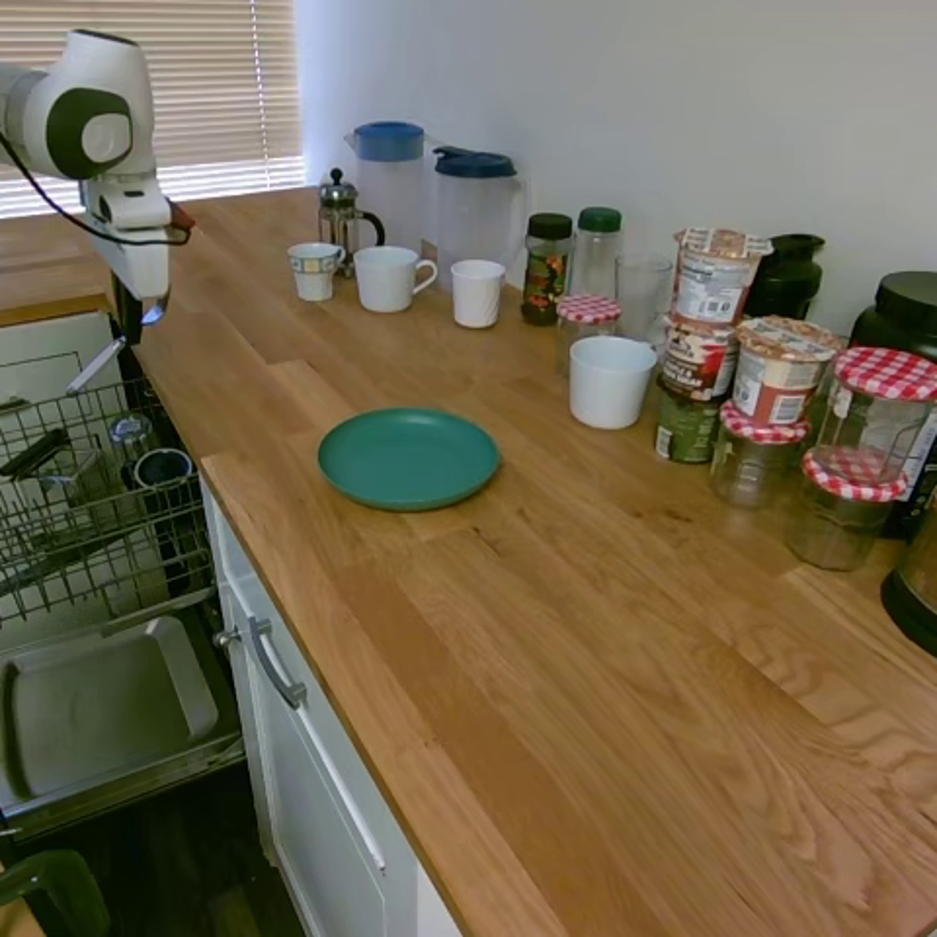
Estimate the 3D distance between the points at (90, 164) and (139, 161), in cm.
9.6
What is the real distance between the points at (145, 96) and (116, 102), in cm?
5.9
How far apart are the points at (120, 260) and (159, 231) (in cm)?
6.6
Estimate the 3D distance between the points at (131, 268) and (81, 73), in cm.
19.1
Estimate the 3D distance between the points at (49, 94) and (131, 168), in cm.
12.7
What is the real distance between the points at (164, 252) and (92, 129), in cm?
14.5
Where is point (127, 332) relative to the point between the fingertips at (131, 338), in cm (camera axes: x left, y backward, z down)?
-0.2, 1.9, -0.4
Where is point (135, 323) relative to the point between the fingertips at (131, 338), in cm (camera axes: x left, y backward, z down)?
-1.3, 2.3, -1.6
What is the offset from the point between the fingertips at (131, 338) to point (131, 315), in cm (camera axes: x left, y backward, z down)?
-1.2, 3.4, -2.4
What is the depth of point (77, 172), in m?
0.744
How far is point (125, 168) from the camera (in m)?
0.822
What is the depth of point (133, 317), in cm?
95.1
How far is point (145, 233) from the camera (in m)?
0.830
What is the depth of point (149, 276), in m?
0.844
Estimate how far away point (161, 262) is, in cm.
84.5
